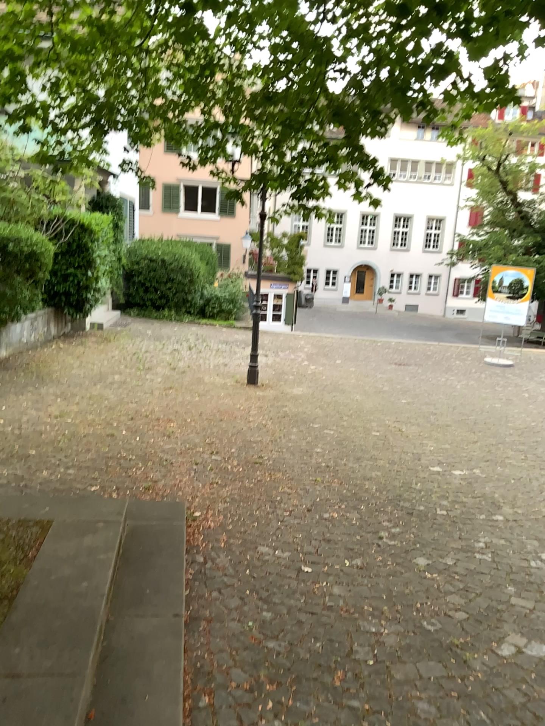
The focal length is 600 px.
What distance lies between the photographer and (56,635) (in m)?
2.20

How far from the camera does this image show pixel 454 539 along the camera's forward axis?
393cm

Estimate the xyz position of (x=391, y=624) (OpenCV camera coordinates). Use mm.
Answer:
(561, 1251, 2875)

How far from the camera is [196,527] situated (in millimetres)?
3811

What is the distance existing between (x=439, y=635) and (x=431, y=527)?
1.32m

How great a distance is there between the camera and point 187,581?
3.16 meters

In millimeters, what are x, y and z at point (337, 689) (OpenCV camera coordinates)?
(254, 1301, 2395)

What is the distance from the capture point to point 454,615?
2988 millimetres

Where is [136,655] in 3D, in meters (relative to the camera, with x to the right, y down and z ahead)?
(-0.54, 1.15, 2.36)

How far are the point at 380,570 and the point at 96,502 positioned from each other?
1647 millimetres

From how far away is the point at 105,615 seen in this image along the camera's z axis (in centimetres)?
244

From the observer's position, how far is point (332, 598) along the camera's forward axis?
3.08 m

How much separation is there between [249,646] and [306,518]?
152cm

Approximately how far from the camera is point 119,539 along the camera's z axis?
120 inches

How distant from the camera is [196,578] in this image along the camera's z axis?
320cm
